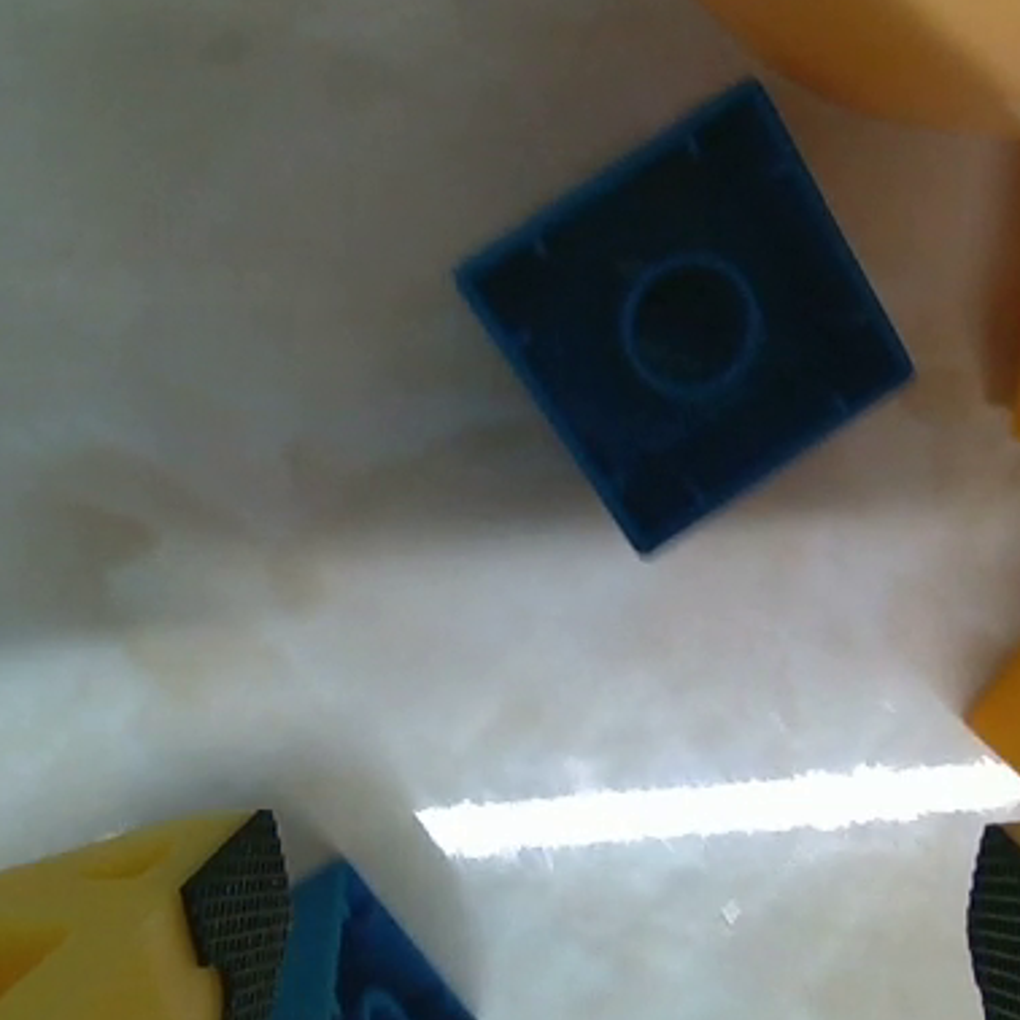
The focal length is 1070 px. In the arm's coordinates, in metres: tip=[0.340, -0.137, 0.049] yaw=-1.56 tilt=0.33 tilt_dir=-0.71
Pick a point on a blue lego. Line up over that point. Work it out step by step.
Blue lego: pixel (689, 319)
Spot straight below the gripper: (565, 710)
Gap right in the picture ≈ 0.009 m
Gap up in the picture ≈ 0.048 m
Picture right, in the arm's axes = (cos(yaw), sin(yaw)) = (cos(-1.56), sin(-1.56)) = (0.011, -1.000)
Picture up, in the arm's axes = (-sin(yaw), cos(yaw)) = (1.000, 0.011)
Move = gap right × picture right + gap up × picture up = 0.009 × (0.011, -1.000) + 0.048 × (1.000, 0.011) = (0.048, -0.008) m
Target = tip + move = (0.340, -0.137) + (0.048, -0.008) = (0.388, -0.145) m
Length of the move = √(0.048² + (-0.008)²) = 0.049 m
Lined up already (within 0.02 m)? 0.049 ≥ 0.02, so no
